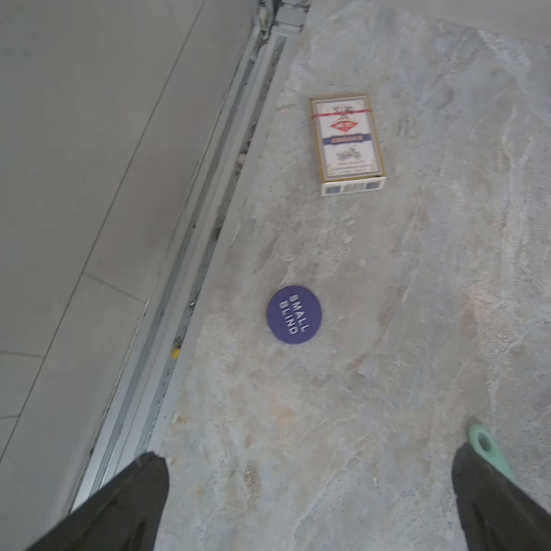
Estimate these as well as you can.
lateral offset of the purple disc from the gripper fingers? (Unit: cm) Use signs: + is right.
-1.4
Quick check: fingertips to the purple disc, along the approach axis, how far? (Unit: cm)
16.5
